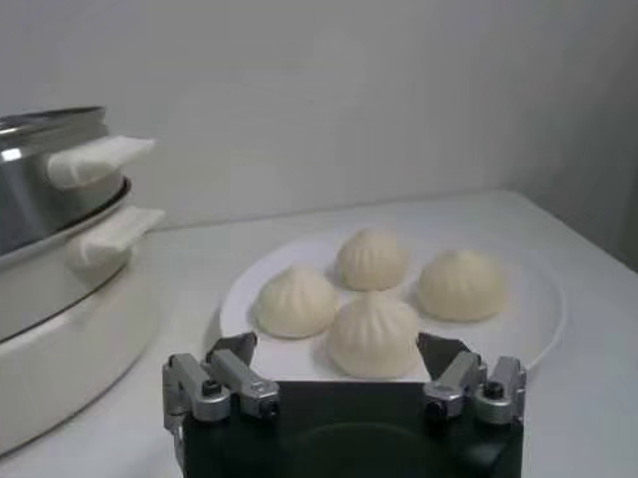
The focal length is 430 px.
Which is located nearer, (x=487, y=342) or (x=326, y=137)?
(x=487, y=342)

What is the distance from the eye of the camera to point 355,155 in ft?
2.133

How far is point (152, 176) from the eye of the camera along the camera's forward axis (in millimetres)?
664

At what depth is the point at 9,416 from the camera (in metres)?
0.291

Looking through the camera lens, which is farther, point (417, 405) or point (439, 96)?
point (439, 96)

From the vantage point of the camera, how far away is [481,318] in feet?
1.244

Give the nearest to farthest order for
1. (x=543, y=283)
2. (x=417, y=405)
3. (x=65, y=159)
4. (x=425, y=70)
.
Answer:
(x=417, y=405) < (x=65, y=159) < (x=543, y=283) < (x=425, y=70)

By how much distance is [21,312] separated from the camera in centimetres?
28.6

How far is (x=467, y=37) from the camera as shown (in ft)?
1.920

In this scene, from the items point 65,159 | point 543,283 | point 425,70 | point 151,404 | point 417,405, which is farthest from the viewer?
point 425,70

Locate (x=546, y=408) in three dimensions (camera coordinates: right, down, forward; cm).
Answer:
(16.5, 12.3, 30.7)

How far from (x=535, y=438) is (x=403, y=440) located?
0.211 meters

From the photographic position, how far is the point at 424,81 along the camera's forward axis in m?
0.608

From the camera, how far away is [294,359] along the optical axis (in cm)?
37.8

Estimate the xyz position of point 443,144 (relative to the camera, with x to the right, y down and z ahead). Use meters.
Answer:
(0.189, -0.142, 0.644)

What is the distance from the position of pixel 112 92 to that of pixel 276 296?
1.460ft

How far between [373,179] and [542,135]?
26.1cm

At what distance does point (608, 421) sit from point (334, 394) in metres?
0.253

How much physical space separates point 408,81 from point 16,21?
558 mm

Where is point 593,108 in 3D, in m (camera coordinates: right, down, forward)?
(0.404, -0.192, 0.624)

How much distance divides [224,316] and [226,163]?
31.5 cm

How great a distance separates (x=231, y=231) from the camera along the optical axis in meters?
0.681

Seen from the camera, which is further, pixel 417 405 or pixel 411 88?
pixel 411 88
